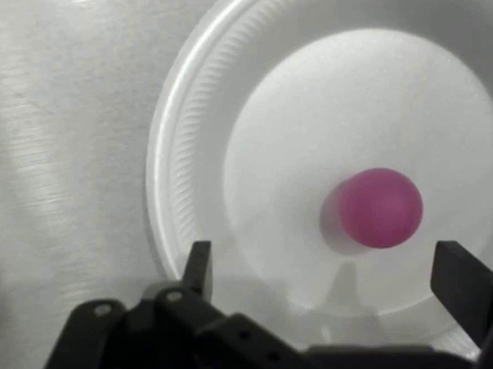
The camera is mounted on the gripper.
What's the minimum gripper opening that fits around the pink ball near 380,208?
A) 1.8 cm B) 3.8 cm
B) 3.8 cm
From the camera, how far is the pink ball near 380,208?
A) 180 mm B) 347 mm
A) 180 mm
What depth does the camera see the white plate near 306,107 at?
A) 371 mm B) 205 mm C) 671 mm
B) 205 mm
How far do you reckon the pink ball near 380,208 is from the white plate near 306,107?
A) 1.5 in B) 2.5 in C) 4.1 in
B) 2.5 in
